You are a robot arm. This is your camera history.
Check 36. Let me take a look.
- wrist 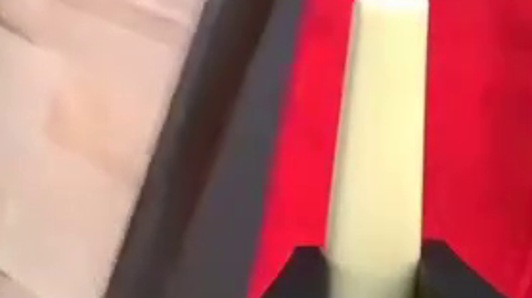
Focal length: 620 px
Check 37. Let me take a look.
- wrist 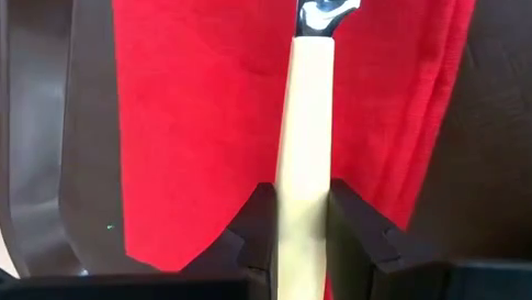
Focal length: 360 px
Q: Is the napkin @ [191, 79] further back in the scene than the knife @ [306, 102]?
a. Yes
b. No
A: a
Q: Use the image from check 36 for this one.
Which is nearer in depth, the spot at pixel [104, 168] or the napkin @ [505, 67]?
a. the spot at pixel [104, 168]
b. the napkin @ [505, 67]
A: b
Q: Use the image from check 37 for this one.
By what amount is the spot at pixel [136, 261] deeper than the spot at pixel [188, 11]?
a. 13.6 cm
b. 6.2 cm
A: b
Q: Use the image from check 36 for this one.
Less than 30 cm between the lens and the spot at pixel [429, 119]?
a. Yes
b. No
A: a
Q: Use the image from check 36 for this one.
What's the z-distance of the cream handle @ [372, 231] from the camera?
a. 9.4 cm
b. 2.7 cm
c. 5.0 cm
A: a
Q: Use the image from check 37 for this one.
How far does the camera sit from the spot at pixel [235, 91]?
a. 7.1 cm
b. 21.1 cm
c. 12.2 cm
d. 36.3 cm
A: c
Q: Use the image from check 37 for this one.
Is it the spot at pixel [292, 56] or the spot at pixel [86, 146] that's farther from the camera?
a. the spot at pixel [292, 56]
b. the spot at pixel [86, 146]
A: b
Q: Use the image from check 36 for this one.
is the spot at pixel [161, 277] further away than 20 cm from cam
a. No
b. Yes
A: b
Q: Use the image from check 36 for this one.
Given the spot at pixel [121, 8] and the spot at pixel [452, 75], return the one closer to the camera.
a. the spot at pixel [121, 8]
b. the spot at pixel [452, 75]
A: b
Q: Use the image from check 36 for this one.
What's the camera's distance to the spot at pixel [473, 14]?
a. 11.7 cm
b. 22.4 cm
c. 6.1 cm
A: b
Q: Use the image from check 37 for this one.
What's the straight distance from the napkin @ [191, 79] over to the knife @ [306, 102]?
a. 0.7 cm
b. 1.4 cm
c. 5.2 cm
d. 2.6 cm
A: c
